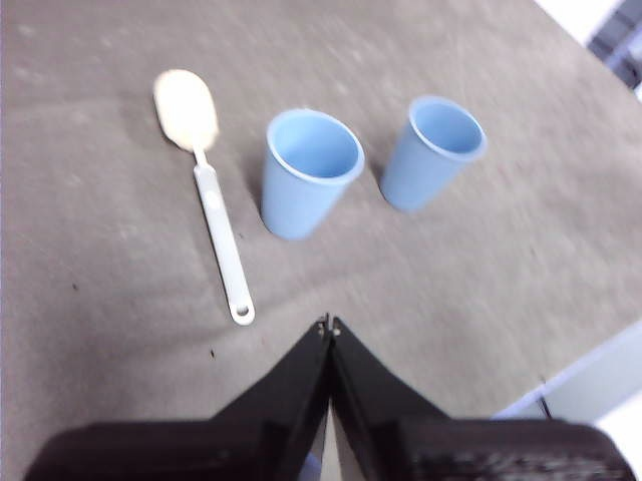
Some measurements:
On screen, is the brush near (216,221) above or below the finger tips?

The brush near (216,221) appears above the finger tips in the image.

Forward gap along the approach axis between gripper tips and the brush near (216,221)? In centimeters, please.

About 29.1 cm along the axis.

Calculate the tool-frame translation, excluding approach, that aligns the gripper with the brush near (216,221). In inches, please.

Move 4.1 in left and 2.4 in down.

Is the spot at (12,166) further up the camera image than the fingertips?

Yes.

